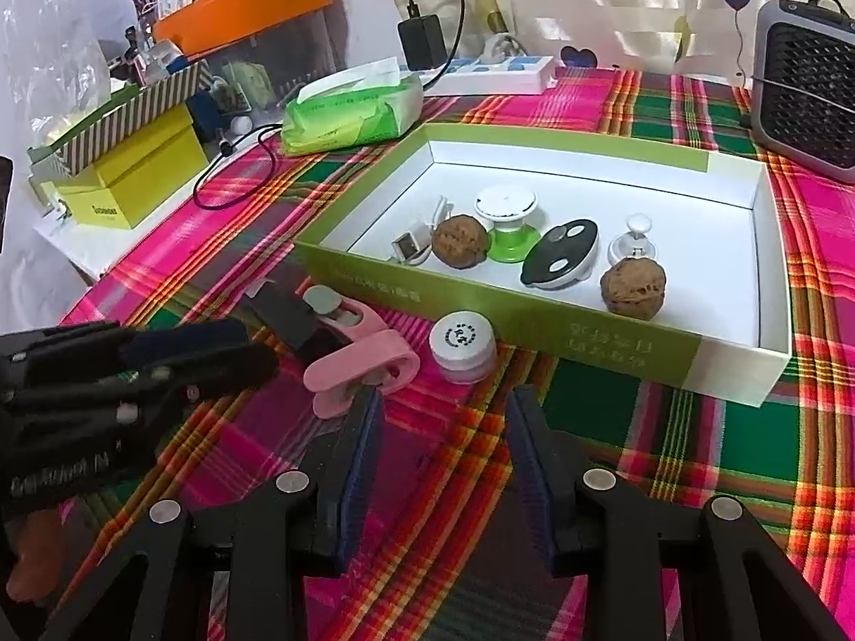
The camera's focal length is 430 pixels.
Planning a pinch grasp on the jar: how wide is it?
around 1.0 inches

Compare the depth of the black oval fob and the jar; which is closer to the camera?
the jar

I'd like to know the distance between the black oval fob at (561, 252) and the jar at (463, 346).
around 2.7 inches

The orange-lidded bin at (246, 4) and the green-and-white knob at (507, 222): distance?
around 18.6 inches

